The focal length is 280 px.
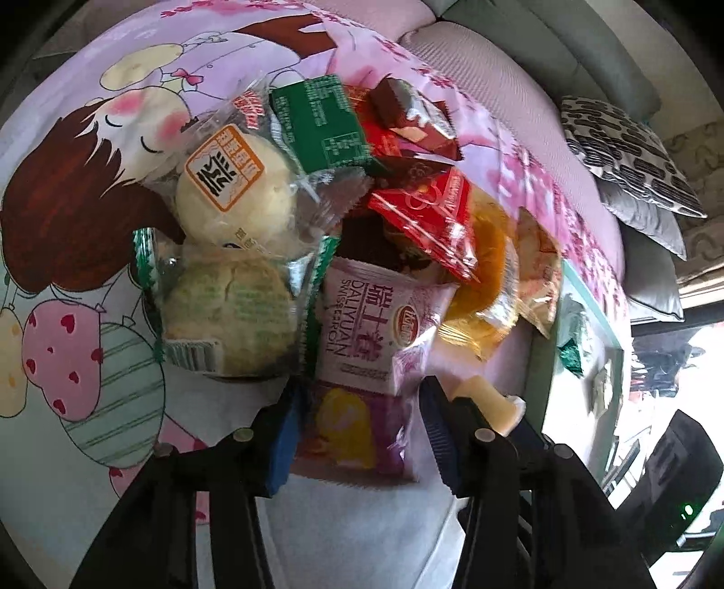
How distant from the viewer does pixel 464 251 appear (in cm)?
13.0

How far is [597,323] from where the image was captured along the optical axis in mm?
276

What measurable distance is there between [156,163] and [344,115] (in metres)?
0.105

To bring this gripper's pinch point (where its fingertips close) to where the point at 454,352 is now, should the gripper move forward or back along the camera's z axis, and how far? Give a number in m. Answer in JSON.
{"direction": "forward", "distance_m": 0.041}

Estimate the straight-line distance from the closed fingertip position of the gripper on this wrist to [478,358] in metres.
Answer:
0.083

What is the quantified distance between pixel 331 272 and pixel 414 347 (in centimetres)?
4.3

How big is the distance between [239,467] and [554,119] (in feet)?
2.355

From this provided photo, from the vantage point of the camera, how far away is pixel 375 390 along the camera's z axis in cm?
9.8

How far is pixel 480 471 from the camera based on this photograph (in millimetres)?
62

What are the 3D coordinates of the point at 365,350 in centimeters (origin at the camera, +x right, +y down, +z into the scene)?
(0.2, 1.4, 10.0)

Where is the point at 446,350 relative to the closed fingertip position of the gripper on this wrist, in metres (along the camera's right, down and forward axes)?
(0.054, -0.010, 0.038)

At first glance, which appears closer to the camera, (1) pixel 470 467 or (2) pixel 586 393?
(1) pixel 470 467

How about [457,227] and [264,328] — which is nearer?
[264,328]

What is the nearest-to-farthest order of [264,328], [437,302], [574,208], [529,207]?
[264,328] → [437,302] → [529,207] → [574,208]

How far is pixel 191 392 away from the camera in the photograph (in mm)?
104

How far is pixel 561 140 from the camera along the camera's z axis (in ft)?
1.190

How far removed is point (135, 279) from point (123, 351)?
34 millimetres

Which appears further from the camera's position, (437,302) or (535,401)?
(535,401)

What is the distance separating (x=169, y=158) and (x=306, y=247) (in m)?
0.104

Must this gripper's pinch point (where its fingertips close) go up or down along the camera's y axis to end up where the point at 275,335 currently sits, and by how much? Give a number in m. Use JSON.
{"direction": "up", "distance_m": 0.026}

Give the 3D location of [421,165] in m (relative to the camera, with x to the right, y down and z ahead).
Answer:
(0.029, -0.071, 0.119)

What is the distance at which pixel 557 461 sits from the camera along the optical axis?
5.8 centimetres

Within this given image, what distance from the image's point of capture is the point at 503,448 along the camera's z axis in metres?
0.066

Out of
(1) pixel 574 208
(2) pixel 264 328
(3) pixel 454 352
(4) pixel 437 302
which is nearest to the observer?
(2) pixel 264 328

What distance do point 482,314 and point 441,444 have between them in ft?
0.247

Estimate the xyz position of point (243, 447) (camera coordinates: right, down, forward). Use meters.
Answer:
(-0.034, 0.039, 0.069)

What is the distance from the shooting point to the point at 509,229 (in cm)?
15.2
